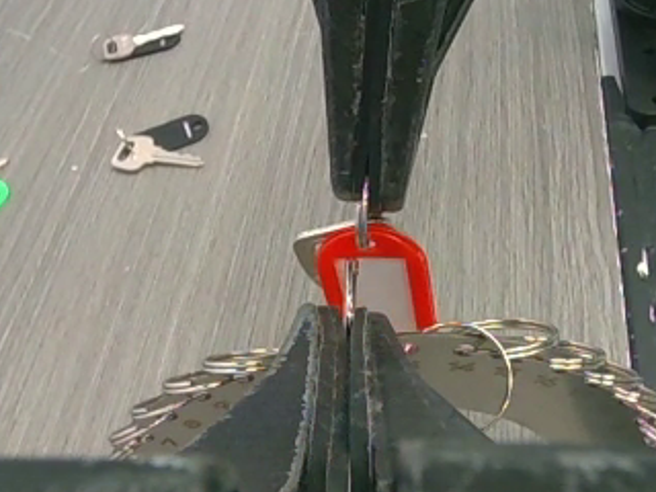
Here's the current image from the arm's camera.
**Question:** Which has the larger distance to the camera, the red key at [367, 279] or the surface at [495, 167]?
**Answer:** The surface at [495, 167].

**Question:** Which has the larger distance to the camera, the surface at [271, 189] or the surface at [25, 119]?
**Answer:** The surface at [25, 119].

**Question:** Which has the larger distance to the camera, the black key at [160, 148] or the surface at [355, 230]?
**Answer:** The black key at [160, 148].

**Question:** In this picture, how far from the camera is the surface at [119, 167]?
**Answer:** 44.4 centimeters.

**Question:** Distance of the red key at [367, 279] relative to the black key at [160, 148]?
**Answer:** 31.5 centimeters.

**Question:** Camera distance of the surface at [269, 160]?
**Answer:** 43.0 centimeters.

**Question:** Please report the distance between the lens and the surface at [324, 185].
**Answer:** 41.0 centimeters.

